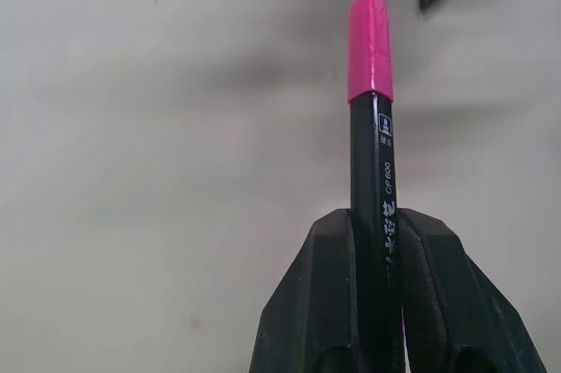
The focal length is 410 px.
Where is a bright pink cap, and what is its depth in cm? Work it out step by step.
Position in the image: (368, 70)
Endpoints: (349, 47), (389, 47)
Size in the image = 389 - 349 = 40 px
Actual size ≈ 1.1 cm
Depth = focal length * actual size / size in the image = 410 * 1.1 / 40 = 11.3 cm
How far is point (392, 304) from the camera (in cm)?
8.2
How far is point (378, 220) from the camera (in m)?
0.090
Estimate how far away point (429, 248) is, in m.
0.073
